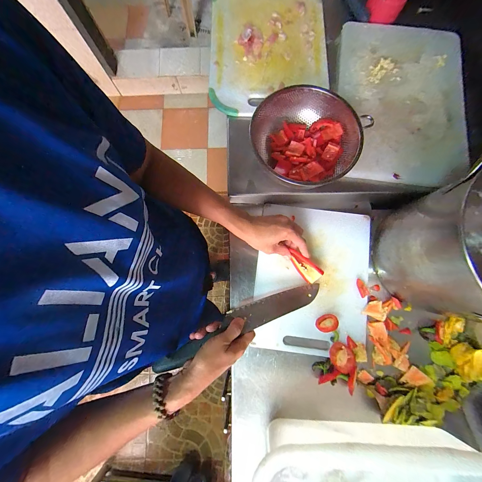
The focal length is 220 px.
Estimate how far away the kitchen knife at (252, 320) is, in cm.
36.5
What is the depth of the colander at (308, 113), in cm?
40.1
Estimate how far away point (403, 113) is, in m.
0.440
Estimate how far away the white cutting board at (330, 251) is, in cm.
42.2
